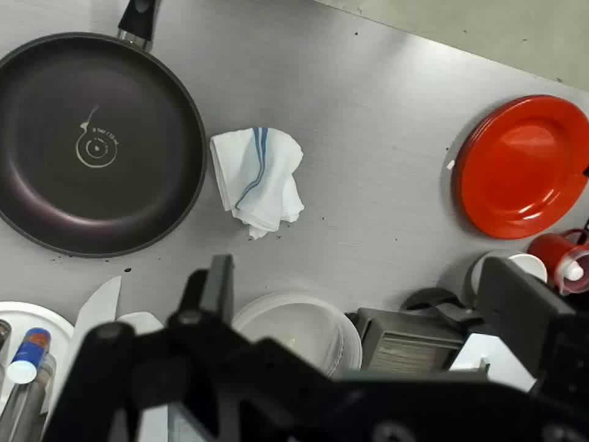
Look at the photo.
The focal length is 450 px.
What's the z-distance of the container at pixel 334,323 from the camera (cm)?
80.4 cm
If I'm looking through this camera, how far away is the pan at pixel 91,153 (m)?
0.649 m
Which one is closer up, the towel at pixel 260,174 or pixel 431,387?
pixel 431,387
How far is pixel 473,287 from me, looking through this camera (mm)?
877 mm
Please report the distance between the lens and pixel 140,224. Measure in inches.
27.4 in
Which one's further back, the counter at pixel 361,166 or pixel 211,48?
the counter at pixel 361,166
